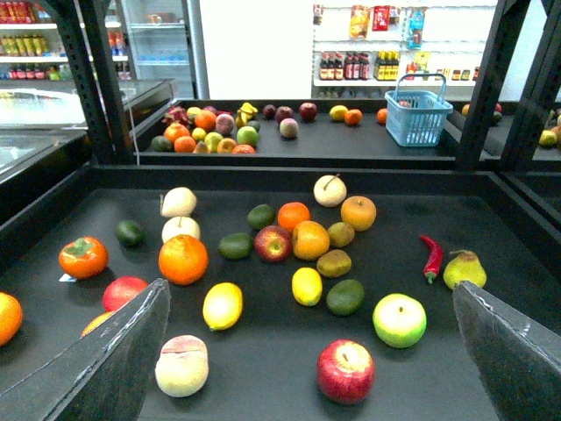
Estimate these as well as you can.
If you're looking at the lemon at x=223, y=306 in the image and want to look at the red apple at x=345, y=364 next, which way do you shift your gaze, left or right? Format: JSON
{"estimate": "right"}

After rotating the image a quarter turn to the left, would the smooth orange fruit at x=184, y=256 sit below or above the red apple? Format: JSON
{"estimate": "below"}

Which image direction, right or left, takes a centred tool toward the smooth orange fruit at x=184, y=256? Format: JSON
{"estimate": "left"}

